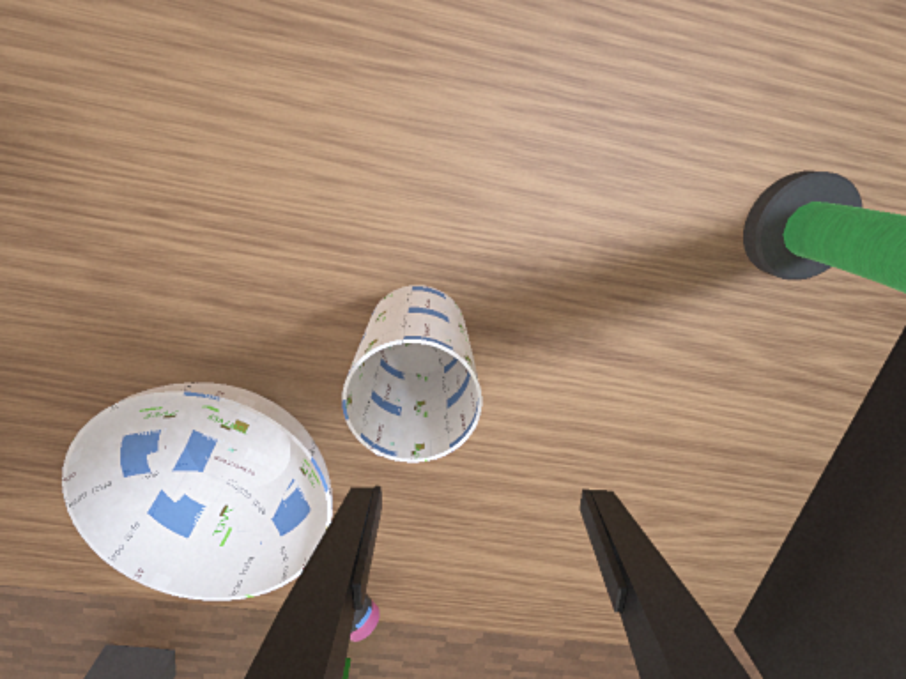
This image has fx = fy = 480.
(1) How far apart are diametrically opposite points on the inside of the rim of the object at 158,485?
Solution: 20.6 centimeters
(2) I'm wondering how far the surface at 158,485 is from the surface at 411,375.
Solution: 26.3 centimeters
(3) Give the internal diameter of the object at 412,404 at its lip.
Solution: 8.7 centimeters
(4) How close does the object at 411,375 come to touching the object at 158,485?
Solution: 6.2 centimeters
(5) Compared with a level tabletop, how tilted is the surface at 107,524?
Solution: 73 deg
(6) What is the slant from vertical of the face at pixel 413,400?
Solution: 1 deg
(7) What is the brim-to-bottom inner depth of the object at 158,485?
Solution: 8.5 centimeters
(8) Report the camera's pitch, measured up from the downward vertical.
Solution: 22 deg
